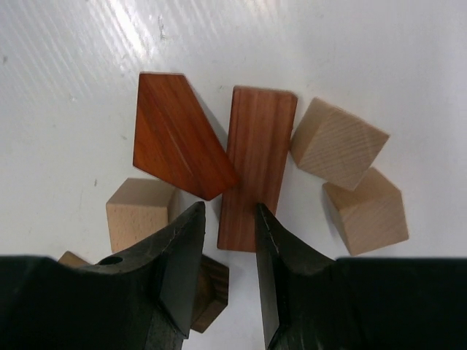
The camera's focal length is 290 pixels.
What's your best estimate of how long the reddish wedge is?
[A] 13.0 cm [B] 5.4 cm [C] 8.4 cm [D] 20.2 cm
B
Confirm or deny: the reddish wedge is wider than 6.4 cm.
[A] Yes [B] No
B
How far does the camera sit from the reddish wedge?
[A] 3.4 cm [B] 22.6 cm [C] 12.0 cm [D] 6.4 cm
C
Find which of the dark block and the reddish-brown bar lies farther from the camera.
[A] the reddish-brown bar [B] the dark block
B
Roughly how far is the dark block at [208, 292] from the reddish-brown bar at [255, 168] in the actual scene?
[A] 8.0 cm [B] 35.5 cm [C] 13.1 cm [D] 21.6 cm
A
